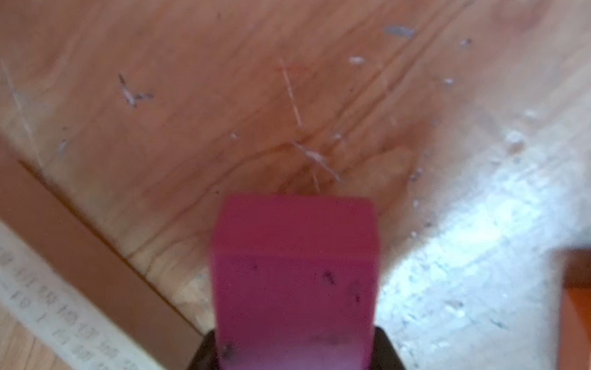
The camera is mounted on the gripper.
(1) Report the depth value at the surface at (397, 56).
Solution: About 3 inches.
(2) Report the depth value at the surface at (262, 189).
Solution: About 4 inches.
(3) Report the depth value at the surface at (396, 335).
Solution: About 4 inches.
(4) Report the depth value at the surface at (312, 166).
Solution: About 4 inches.
